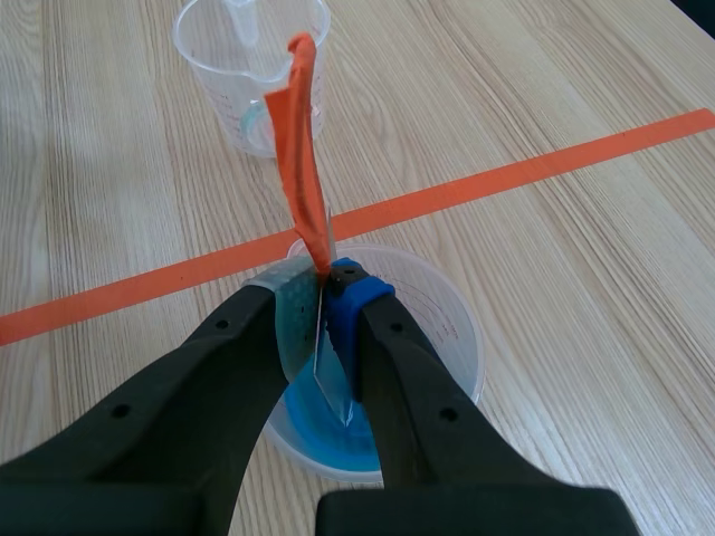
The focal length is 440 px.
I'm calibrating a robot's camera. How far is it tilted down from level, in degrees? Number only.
63
